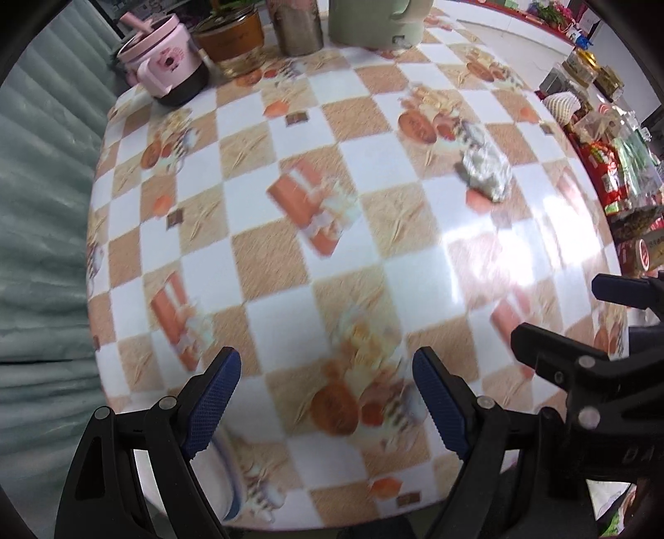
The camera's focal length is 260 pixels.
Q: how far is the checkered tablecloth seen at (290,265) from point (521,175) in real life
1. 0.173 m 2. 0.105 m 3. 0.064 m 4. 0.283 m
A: 4. 0.283 m
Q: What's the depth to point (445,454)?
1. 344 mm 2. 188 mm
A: 2. 188 mm
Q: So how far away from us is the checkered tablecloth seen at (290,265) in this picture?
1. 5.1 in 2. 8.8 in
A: 2. 8.8 in
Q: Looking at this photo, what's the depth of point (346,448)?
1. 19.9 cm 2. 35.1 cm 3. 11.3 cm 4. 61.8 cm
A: 1. 19.9 cm
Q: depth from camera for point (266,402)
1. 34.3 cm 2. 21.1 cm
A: 2. 21.1 cm
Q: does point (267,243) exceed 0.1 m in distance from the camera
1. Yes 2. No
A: 1. Yes
